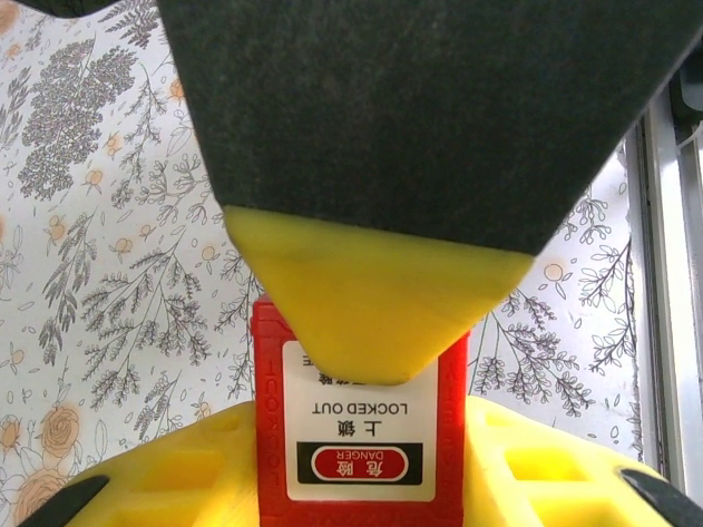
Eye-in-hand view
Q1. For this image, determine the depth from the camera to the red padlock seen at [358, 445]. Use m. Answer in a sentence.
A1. Its depth is about 0.08 m.

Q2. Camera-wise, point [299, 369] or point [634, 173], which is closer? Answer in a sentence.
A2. Point [299, 369] is closest.

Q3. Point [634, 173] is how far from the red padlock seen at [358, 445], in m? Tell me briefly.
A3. Best guess: 0.23 m.

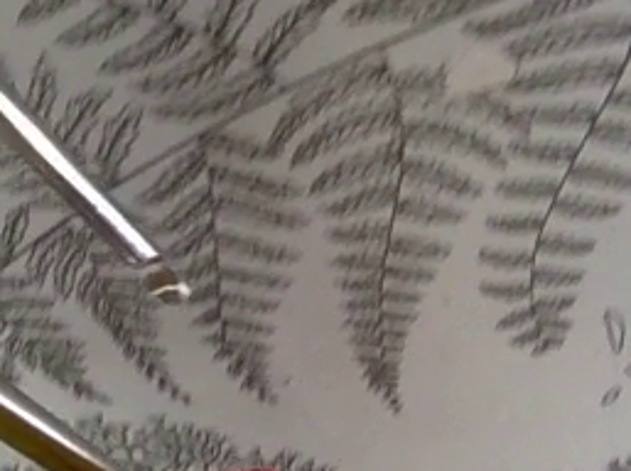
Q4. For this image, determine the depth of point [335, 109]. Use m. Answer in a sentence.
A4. Its depth is about 0.11 m.

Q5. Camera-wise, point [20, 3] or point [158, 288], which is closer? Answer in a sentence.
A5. Point [20, 3] is closest.

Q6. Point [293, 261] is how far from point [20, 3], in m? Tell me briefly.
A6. Best guess: 0.05 m.

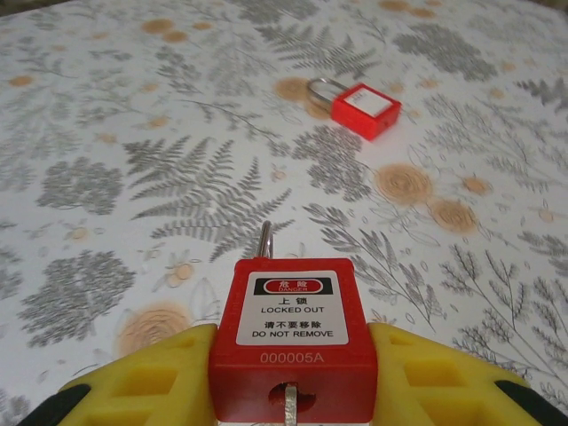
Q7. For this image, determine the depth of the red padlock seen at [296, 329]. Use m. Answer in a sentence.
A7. Its depth is about 0.08 m.

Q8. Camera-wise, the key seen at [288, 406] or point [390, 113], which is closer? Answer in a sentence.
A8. The key seen at [288, 406] is closest.

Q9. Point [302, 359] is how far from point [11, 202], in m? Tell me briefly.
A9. Best guess: 0.27 m.

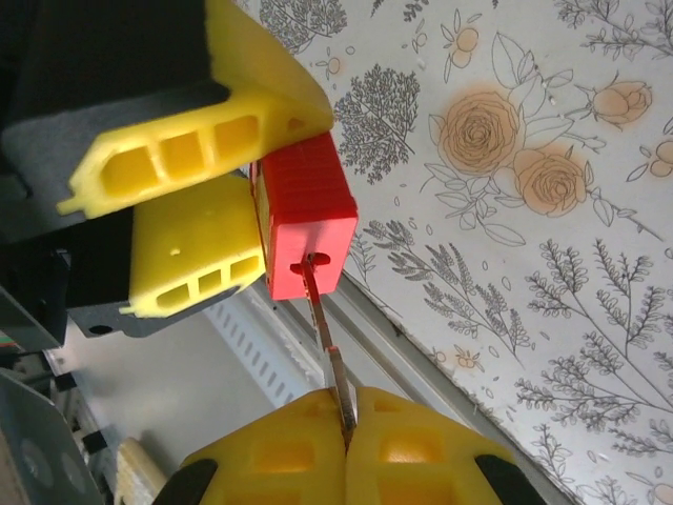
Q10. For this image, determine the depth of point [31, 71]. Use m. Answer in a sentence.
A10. Its depth is about 0.07 m.

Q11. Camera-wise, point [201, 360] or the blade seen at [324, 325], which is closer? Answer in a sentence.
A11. The blade seen at [324, 325] is closest.

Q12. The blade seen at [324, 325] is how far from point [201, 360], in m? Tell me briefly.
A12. Best guess: 0.34 m.

